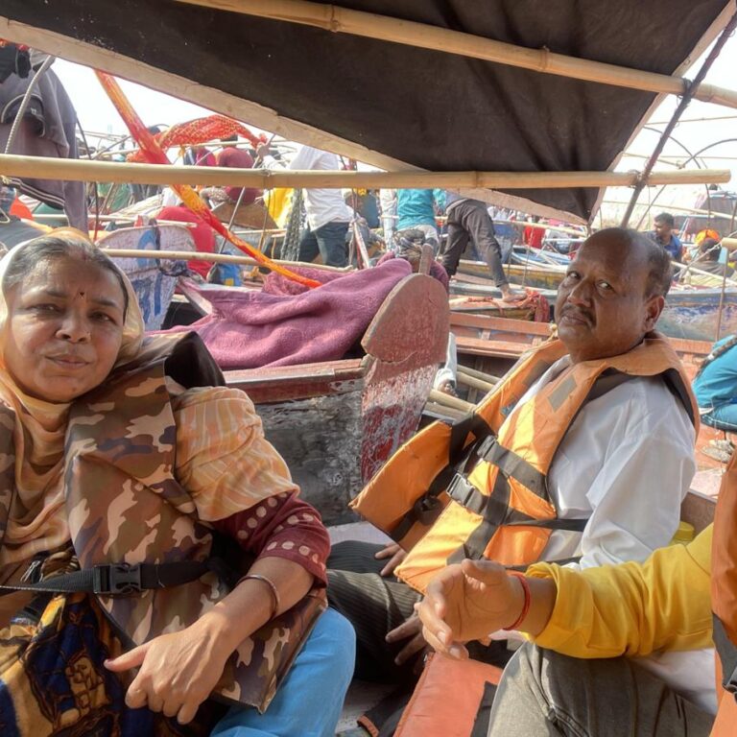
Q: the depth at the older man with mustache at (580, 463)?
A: About 1.46 meters.
